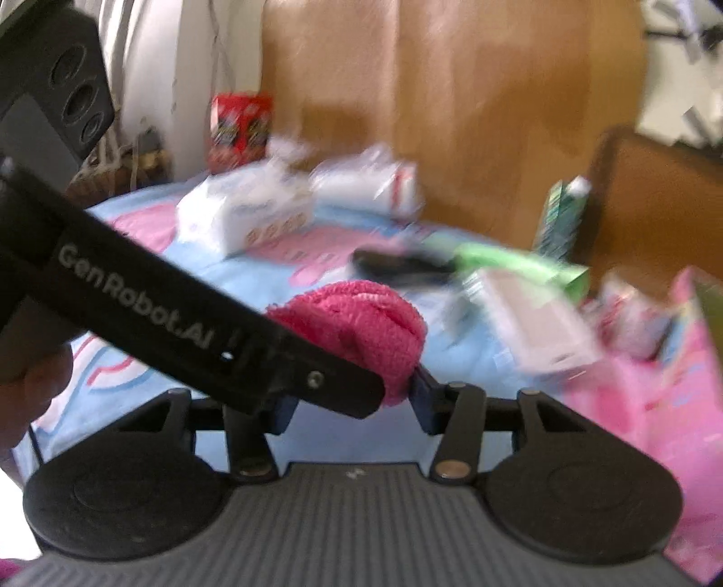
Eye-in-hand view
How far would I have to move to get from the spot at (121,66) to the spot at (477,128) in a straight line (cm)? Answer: 109.6 centimetres
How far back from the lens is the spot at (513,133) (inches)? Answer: 17.0 inches
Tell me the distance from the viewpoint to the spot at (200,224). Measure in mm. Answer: 318 millimetres
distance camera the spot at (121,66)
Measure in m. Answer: 0.715 metres
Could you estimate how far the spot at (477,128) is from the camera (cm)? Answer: 46.3 centimetres
